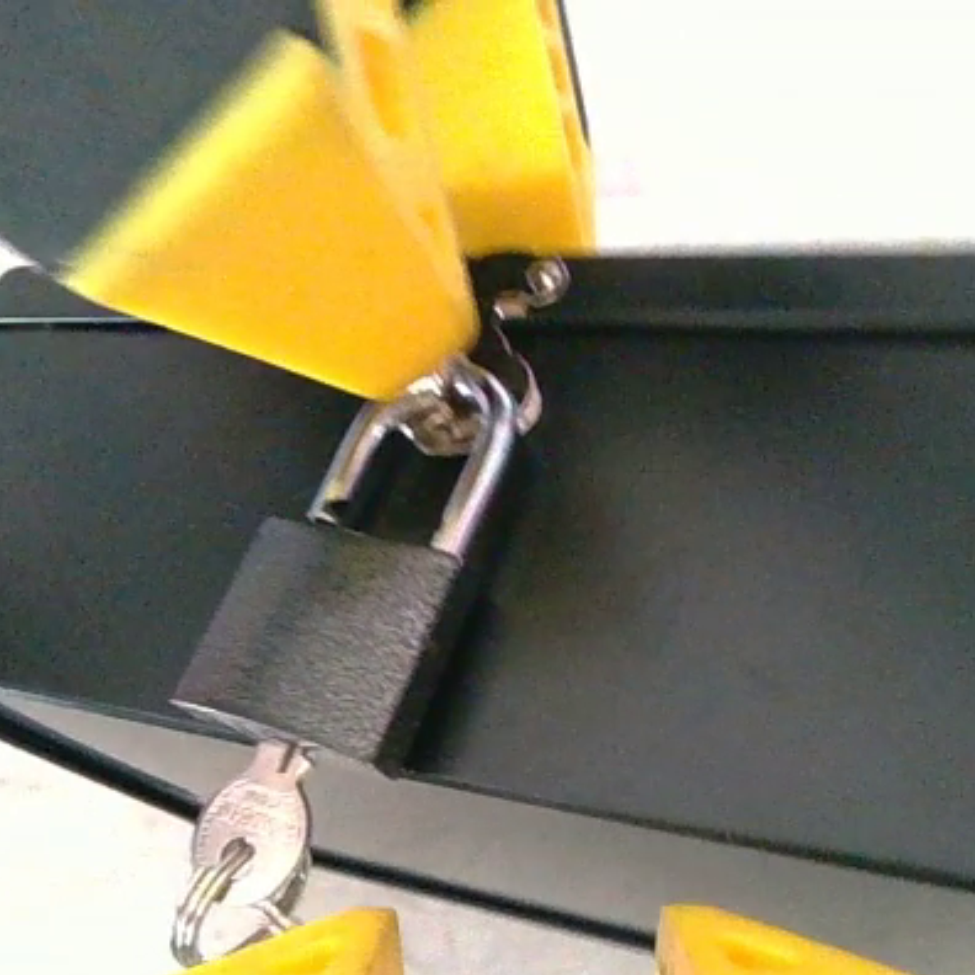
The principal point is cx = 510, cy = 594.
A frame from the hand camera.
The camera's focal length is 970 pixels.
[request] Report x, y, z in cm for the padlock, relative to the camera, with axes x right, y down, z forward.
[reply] (-2.1, 0.4, 11.8)
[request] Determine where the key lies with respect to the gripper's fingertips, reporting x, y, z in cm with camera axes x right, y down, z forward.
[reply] (-3.2, -0.8, 2.2)
